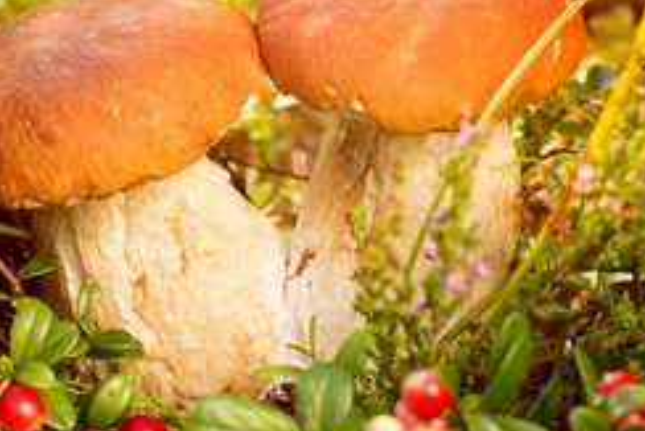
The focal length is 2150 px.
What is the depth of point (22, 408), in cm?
40.4
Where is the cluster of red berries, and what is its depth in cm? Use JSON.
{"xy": [411, 419], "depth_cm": 38.5}
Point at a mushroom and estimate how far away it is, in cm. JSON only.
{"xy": [403, 101], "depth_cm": 42.3}
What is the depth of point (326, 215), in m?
0.465
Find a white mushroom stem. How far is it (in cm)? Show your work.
Location: (178, 278)
Endpoints: (67, 204), (284, 352)
Size in pixels = √((284 - 67)² + (352 - 204)²) = 263 px
Physical size ≈ 5.6 cm
Distance from the camera = focal length × physical size / size in pixels = 2150 × 5.6 / 263 = 45.8 cm
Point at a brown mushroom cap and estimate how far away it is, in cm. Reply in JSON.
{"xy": [93, 96], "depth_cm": 42.4}
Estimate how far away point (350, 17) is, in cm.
43.3
